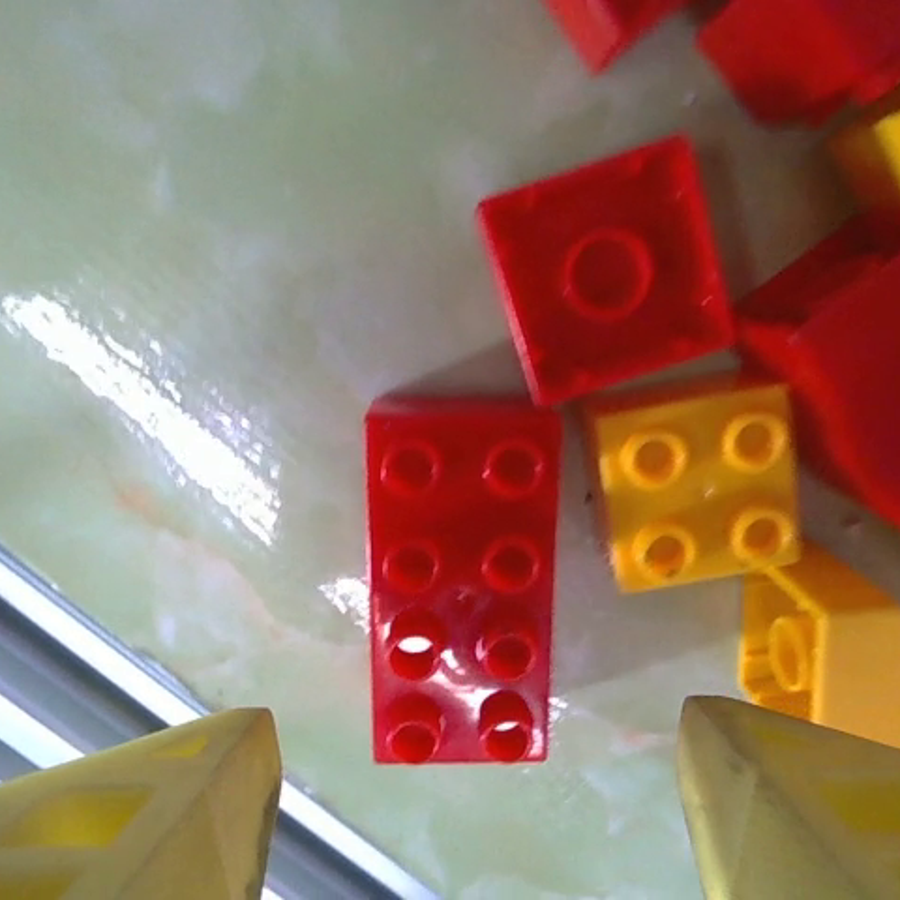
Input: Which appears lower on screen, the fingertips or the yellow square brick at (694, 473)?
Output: the fingertips
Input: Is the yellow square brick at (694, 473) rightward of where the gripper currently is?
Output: yep
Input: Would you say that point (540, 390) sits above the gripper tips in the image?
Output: yep
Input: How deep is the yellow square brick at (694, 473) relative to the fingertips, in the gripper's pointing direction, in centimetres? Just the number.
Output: 3.7
